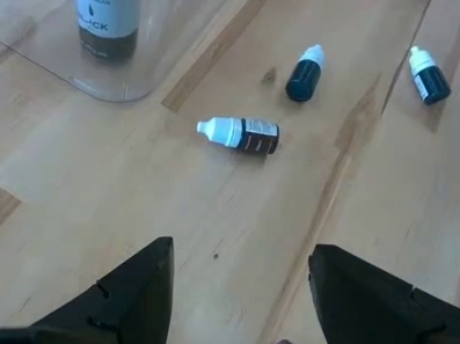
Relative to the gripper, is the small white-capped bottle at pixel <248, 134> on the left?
No

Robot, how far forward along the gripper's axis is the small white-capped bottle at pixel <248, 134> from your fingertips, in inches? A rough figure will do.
About 5 inches along the axis.

